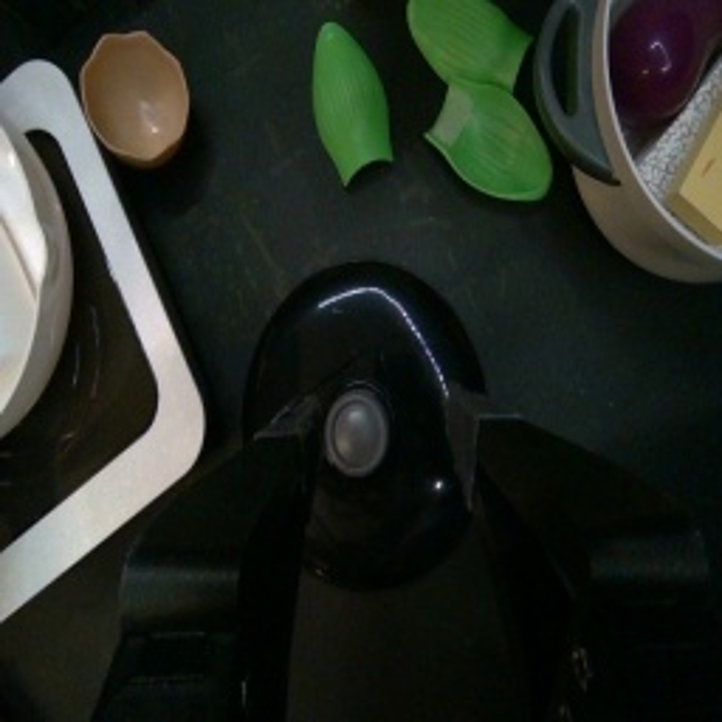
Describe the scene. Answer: A black gripper is around a shiny black rounded object with a grey button-like spot, over a dark surface. Beyond it lie green leaf-like pieces and a brown eggshell-like cup. A white dish on a white-framed black panel is at the left, and a pot-like container holding a purple item and a pale yellow block is at the upper right.
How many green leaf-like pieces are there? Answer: Three green pieces.
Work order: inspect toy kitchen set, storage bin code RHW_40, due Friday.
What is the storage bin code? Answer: The storage bin code is RHW_40.
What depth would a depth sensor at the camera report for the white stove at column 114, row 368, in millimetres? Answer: 186mm
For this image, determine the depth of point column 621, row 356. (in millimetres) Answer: 184mm
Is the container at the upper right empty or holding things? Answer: It is holding things, including a shiny purple item and a pale yellow block.
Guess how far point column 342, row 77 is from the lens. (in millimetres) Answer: 190mm
